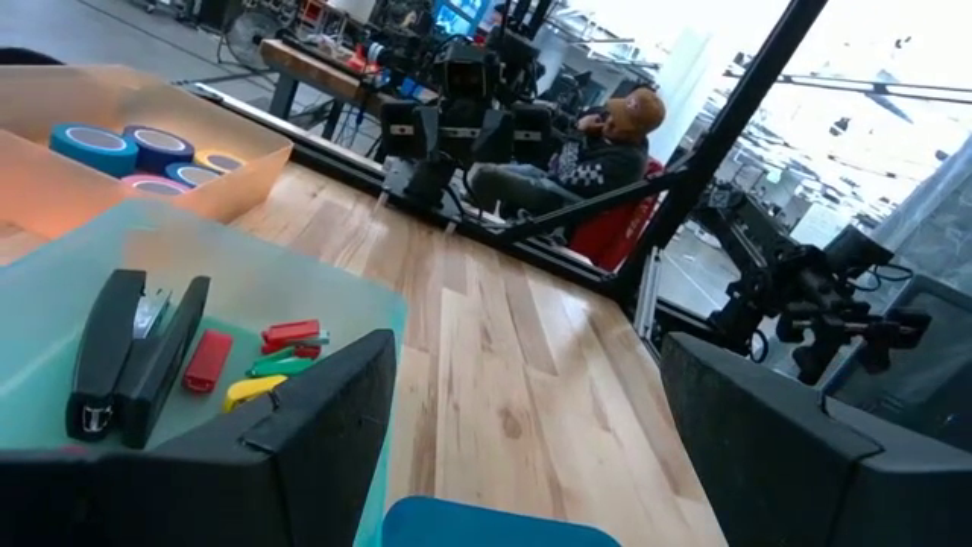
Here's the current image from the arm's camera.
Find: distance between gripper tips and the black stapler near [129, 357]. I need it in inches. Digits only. 9.5
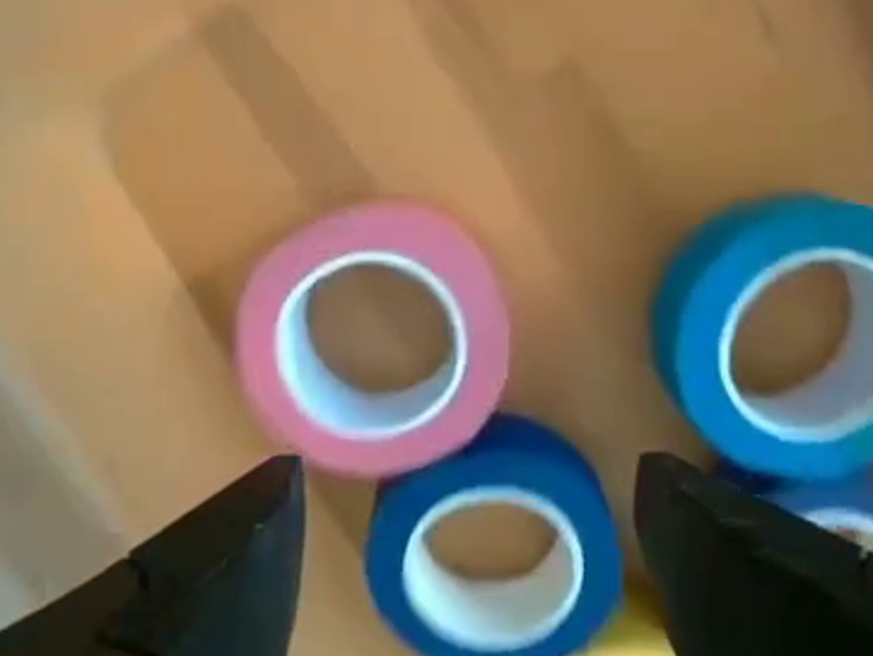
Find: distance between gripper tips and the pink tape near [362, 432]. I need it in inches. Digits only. 2.8
